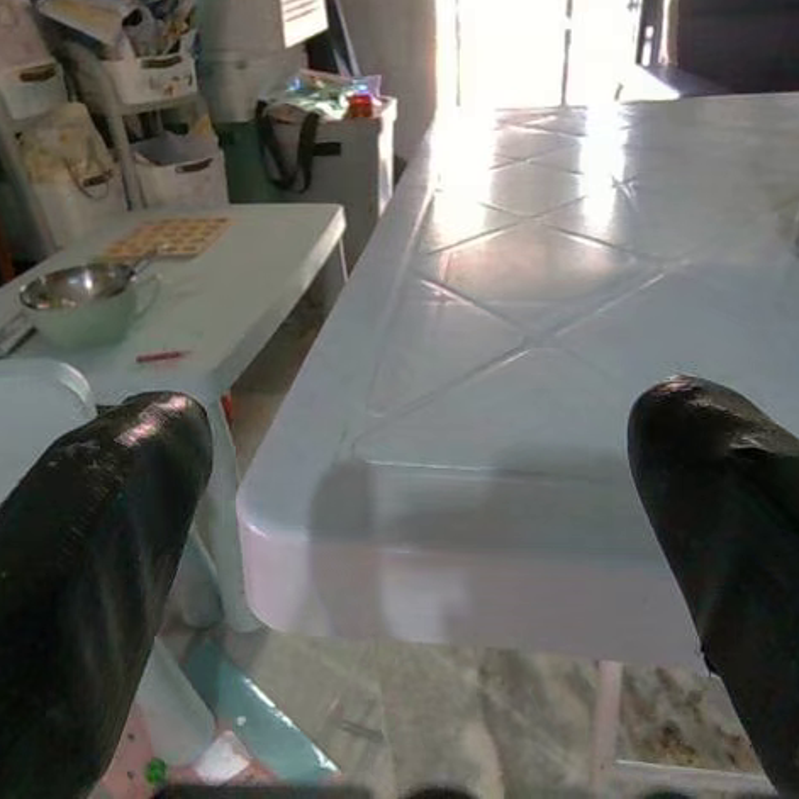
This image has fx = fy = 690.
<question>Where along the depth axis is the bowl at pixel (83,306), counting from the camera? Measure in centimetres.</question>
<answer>83.2cm</answer>
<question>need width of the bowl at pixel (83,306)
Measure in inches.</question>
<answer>5.3in</answer>
